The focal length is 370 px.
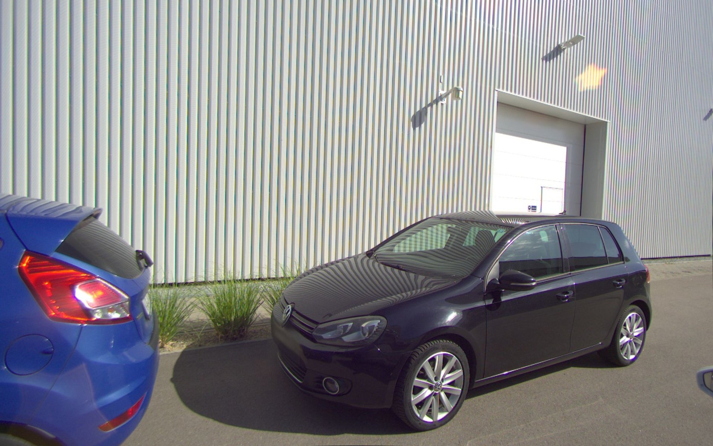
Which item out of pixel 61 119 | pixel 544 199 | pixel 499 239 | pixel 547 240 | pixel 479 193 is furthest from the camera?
pixel 544 199

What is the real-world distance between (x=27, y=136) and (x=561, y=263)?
6587mm

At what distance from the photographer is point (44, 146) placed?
16.3 ft

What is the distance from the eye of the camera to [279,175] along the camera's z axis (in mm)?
6551

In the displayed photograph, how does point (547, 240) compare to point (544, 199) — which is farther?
point (544, 199)

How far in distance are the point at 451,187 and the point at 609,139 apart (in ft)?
22.9

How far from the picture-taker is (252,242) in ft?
20.9

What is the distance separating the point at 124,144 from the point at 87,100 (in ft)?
2.31

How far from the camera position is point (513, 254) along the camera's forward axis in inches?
184

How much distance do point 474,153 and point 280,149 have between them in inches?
190

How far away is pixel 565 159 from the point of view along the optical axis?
1178 centimetres

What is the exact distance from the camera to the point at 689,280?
856cm

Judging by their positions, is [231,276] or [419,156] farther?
[419,156]

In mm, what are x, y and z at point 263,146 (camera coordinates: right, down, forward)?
(-1667, -1324, 6386)

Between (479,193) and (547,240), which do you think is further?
(479,193)

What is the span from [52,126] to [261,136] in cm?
285

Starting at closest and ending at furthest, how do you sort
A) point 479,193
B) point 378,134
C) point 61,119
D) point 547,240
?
point 547,240
point 61,119
point 378,134
point 479,193

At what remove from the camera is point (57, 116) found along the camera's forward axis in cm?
499

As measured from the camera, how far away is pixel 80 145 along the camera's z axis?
202 inches

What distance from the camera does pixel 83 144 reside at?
515cm

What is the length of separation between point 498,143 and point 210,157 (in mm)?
7723

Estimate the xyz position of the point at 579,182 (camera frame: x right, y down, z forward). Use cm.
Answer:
(731, -139, 1216)

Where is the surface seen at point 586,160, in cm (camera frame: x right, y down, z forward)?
(744, -206, 1200)
